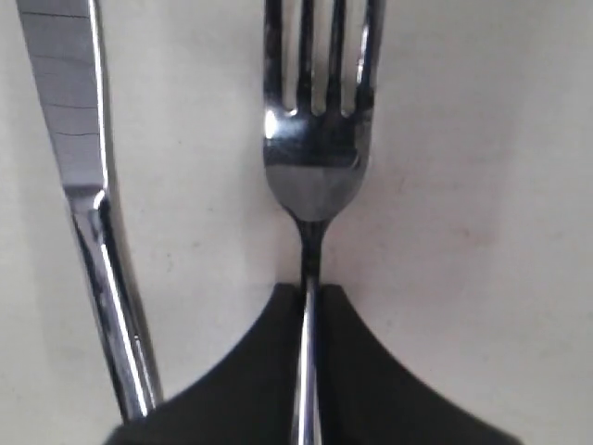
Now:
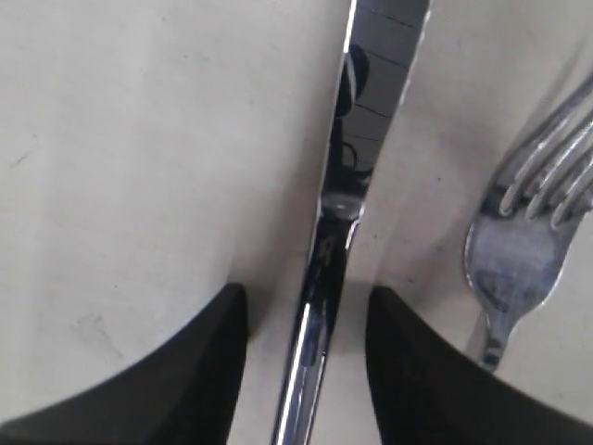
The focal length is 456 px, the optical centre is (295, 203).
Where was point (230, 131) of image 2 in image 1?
out of view
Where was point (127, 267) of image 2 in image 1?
out of view
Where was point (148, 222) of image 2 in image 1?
out of view
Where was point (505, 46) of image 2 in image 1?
out of view
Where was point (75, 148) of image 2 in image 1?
out of view
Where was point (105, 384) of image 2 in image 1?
on the gripper
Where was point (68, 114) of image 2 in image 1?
out of view
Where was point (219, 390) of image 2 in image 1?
on the gripper
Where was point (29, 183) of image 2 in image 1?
out of view
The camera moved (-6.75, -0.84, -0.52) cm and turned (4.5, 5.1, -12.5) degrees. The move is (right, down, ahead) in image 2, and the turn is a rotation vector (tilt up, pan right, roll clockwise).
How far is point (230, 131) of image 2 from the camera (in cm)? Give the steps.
Match in image 1: out of view, so can't triangulate
Depth by eye ≈ 10.9 cm
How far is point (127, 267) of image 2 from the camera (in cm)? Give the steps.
Match in image 1: out of view, so can't triangulate
Depth by eye ≈ 11.9 cm
